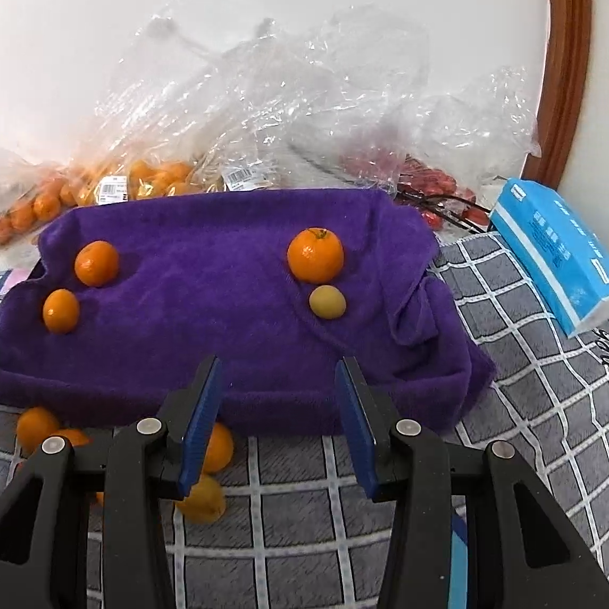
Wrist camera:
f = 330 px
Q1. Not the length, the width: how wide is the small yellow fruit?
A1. about 2.5 cm

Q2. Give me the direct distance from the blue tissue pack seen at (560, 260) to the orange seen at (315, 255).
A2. about 21.4 cm

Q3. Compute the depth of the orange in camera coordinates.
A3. about 23.6 cm

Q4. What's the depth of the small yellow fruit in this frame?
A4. about 22.0 cm

